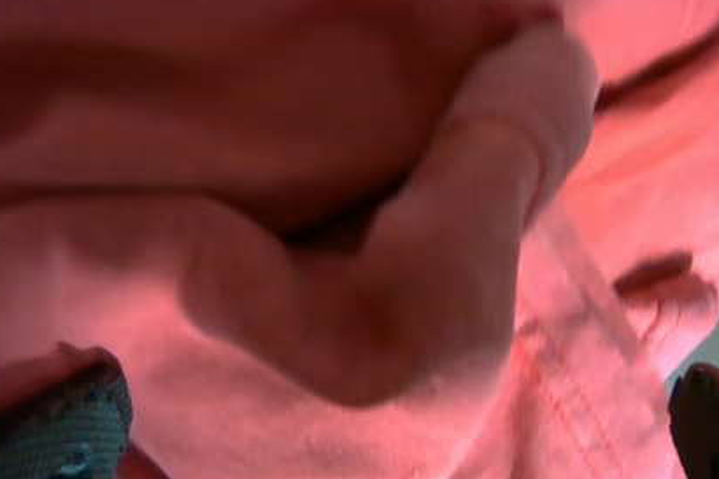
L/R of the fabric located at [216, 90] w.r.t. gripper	left
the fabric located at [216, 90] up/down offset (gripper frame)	44 millimeters up
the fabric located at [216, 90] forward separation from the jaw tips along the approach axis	28 millimeters
